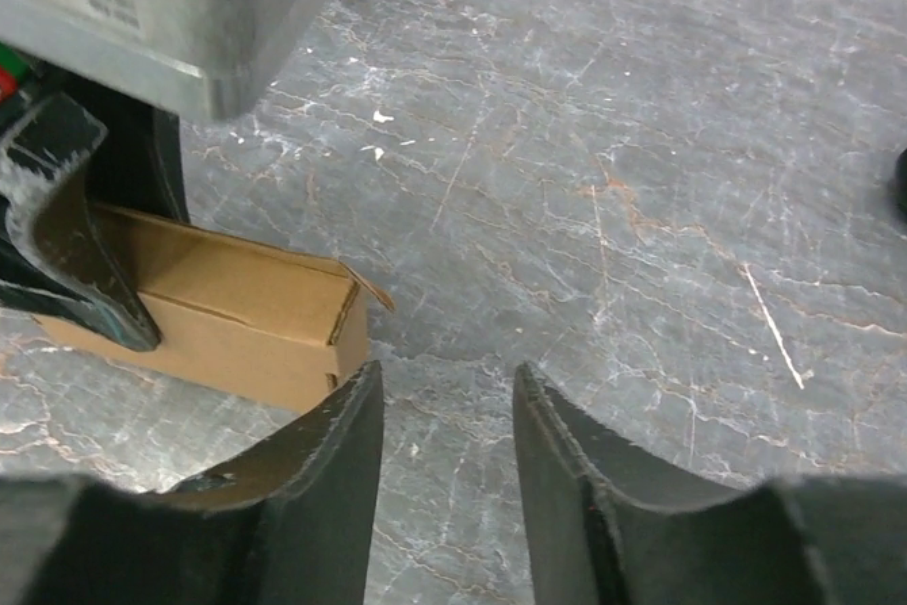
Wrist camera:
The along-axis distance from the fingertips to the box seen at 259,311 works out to 2.9 centimetres.
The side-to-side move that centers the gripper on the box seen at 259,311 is 5.7 centimetres to the left.
